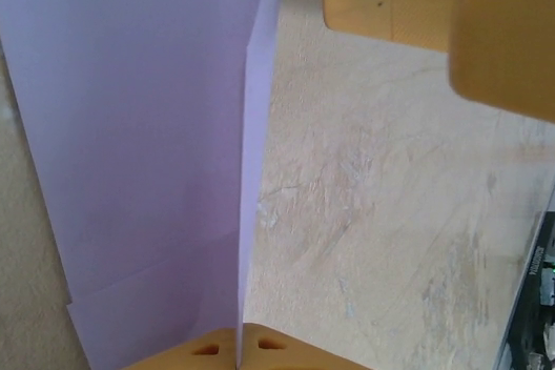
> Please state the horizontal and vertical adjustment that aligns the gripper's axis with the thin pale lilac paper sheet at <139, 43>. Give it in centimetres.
It's 2.5 centimetres to the left and 6.0 centimetres up.
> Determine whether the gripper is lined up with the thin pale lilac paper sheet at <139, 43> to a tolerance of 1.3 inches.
no
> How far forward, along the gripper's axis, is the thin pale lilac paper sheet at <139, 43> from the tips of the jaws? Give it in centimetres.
I'd say 4.1 centimetres.
